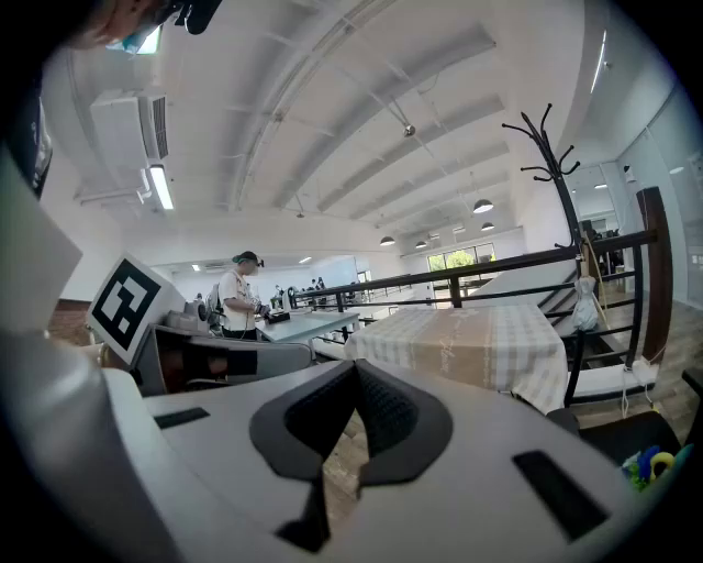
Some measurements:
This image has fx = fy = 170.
Q: How far would I have to move to get from the spot at pixel 352,335 to the tablecloth at 471,341 in a straight line?
A: 64.5 cm
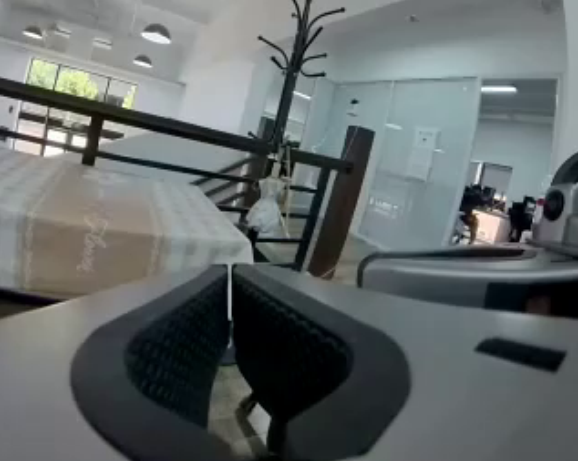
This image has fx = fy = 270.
Q: How far would I have to move to get from the spot at pixel 445,206 to the tablecloth at 41,217 in a straight line?
A: 369.0 cm
